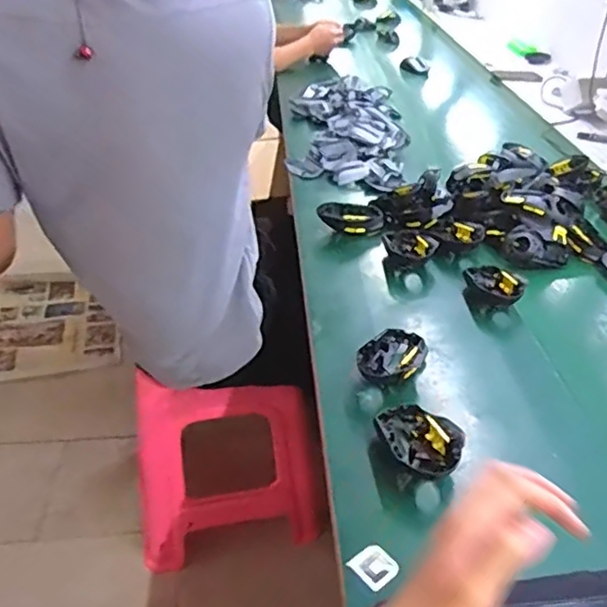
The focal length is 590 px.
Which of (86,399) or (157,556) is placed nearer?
(157,556)

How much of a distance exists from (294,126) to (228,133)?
73.0 cm

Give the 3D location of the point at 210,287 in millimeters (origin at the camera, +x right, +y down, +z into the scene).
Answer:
(-141, -22, 979)

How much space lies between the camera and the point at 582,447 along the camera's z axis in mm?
626

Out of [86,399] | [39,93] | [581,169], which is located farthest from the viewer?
[86,399]

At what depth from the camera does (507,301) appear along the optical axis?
81.7 centimetres

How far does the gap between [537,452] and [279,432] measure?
0.690 m

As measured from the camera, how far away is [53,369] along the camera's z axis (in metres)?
1.905

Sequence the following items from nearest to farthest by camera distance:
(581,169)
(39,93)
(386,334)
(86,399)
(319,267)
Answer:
(386,334) → (39,93) → (319,267) → (581,169) → (86,399)

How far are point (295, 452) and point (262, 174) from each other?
2.316 ft

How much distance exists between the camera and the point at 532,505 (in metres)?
0.336

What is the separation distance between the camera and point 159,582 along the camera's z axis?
128.1 cm

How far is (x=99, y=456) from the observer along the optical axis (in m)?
1.615

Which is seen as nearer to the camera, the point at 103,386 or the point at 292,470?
the point at 292,470

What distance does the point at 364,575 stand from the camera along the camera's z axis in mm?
503

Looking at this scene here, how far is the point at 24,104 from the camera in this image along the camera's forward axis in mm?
842

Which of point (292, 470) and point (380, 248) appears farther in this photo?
point (292, 470)

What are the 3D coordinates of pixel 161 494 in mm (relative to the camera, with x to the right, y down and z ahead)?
(-280, 388, 1225)

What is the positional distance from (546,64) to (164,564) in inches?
83.08

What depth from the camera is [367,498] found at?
22.45 inches

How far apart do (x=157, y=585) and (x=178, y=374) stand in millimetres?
548

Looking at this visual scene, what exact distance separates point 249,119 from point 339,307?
28.9cm

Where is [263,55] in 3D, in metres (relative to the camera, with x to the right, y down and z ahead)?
(-0.047, -0.324, 0.831)
